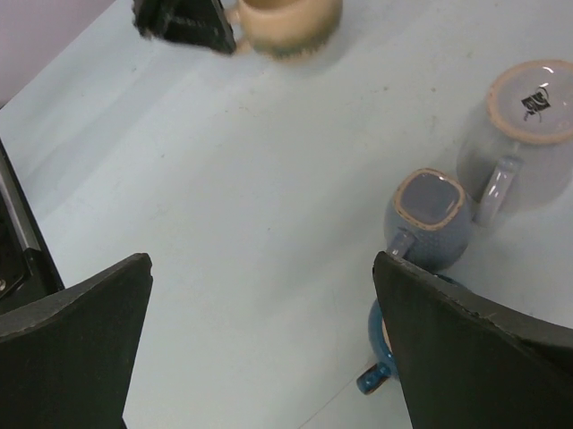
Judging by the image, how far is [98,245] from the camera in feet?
1.498

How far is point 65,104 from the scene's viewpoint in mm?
572

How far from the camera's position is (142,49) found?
55.9cm

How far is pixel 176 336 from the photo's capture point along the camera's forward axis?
0.386 m

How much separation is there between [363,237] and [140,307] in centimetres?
26.3

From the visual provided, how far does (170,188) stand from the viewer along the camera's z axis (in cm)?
45.4

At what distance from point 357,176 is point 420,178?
114 mm

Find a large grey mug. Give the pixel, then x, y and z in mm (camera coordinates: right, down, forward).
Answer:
[529, 134], at (158, -52, 259)

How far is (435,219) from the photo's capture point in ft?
0.868

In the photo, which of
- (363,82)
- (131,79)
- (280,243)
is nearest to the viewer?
(280,243)

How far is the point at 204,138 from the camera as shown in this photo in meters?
0.463

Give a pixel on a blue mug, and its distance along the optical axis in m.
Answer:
[377, 349], 0.280 m

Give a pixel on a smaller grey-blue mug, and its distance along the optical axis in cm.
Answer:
[428, 219], 26.6 cm

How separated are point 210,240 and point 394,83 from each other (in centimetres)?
25.6

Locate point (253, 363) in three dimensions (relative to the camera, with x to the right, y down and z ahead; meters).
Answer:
(-0.031, 0.138, 0.354)

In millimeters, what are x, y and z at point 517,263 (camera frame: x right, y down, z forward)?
(185, 39, 320)

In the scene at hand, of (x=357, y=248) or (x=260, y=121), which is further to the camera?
(x=260, y=121)

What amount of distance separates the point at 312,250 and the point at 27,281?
364 millimetres

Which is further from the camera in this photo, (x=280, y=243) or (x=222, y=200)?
(x=222, y=200)

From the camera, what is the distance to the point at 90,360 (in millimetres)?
94
